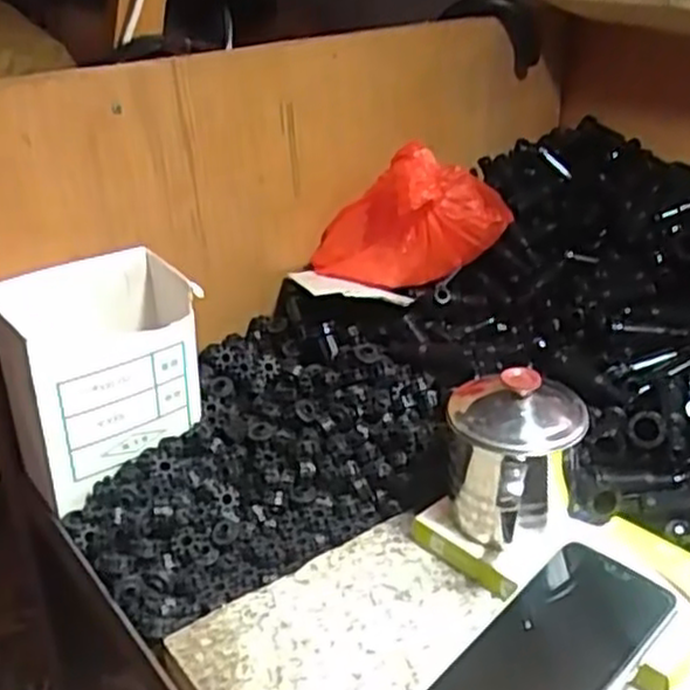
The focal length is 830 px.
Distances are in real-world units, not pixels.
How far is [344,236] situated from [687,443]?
1.035 ft

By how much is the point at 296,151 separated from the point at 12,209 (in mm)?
224

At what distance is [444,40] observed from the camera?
28.63 inches

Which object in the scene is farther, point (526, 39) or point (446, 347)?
point (526, 39)

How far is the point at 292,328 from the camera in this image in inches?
27.75

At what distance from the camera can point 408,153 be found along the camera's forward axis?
0.624 meters

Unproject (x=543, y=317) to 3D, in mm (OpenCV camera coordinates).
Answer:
(175, -24, 730)

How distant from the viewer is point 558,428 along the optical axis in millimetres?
478

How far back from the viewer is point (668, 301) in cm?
66.8

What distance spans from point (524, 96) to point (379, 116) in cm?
18.7

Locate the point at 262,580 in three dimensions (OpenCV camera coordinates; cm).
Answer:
(-5.2, 14.9, 53.4)

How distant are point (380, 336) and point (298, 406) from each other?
8.8 cm

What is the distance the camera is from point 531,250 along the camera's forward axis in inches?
29.54

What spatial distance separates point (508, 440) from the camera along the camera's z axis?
0.472m

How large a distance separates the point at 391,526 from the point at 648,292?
0.300 metres

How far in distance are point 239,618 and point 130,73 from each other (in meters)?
0.359

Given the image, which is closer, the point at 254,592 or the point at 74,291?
the point at 254,592

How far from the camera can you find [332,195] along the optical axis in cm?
70.7

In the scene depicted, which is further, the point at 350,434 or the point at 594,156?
the point at 594,156

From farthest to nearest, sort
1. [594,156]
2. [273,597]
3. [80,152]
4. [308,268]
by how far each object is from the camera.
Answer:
[594,156], [308,268], [80,152], [273,597]

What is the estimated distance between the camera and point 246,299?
707 mm

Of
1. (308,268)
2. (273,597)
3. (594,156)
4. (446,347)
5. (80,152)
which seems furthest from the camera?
(594,156)

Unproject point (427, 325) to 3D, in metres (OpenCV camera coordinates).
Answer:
(0.067, -0.016, 0.677)
